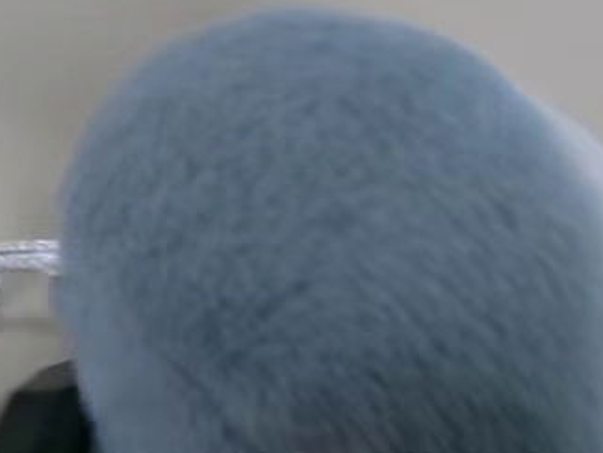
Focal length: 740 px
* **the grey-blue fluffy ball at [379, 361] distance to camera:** 59 mm
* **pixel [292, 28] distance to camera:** 76 mm
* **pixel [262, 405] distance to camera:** 61 mm
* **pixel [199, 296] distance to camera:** 64 mm
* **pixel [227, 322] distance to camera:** 63 mm
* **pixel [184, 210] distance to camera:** 67 mm
